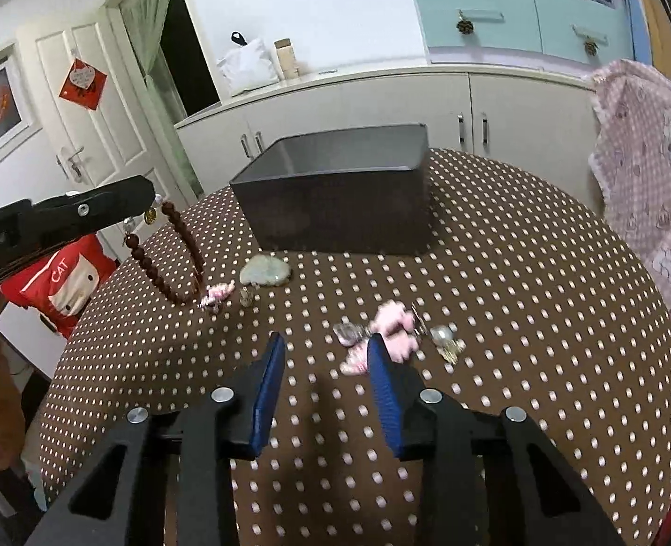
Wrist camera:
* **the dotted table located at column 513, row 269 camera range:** 17.0 centimetres
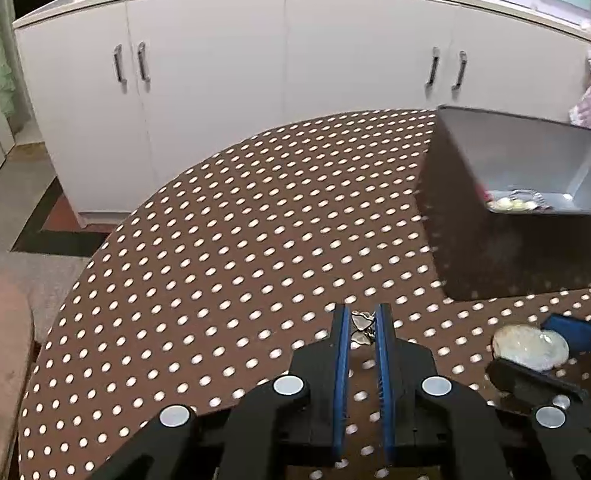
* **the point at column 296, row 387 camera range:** 8.0 centimetres
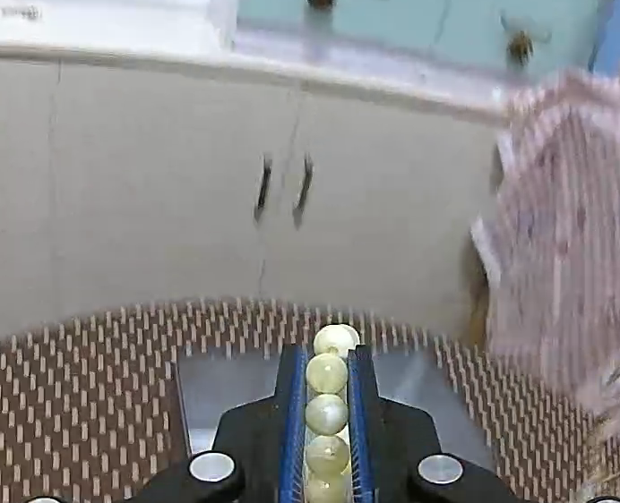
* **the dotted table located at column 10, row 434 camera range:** 25.9 centimetres
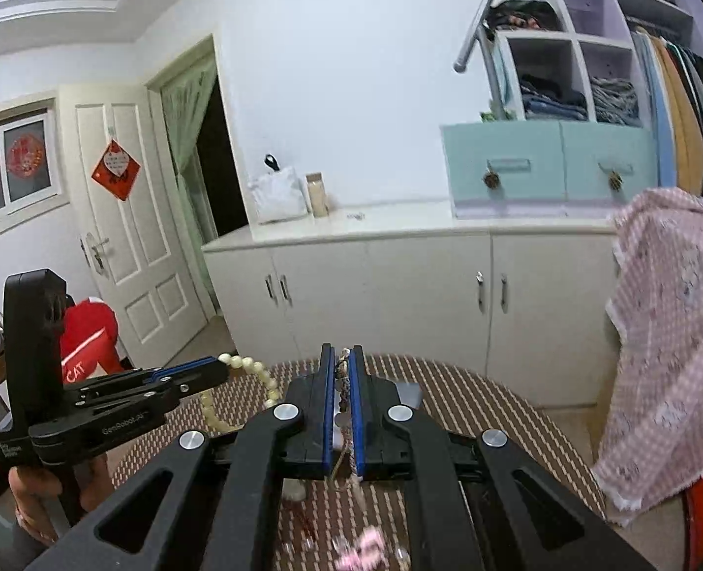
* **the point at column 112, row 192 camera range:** 139.1 centimetres
